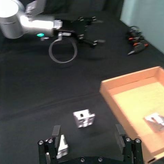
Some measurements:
What's the depth of the silver metal angle iron near 84,118 in this frame?

276 mm

I'm wondering how far the silver metal angle iron near 84,118 is from the surface at 14,125.

158 mm

Need depth of the surface at 48,93 from the camera.

362 mm

From the camera's point of view, is the surface at 113,58 more than 200 mm away? Return a boolean.

True

Tell me the distance from the camera to the surface at 14,125.

295 mm

I need to know which is nearer the camera, the surface at 148,158 or the surface at 50,71.

The surface at 148,158

Give me the range from the camera to the surface at 101,113.

334 mm

